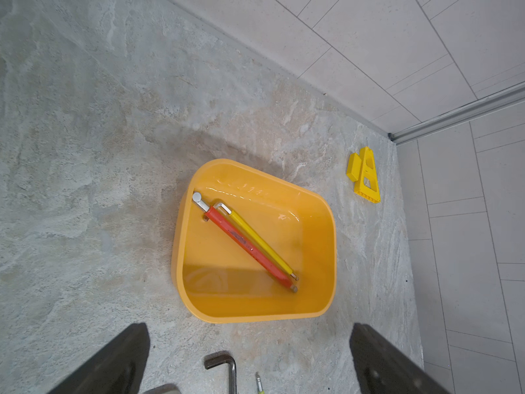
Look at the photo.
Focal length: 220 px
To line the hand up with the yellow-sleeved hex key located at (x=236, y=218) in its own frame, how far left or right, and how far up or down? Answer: 2 cm left and 7 cm down
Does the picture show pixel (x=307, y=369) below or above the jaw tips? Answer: below
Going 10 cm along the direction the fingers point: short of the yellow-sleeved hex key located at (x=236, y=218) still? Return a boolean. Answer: true
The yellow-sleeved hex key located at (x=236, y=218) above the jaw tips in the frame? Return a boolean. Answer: true
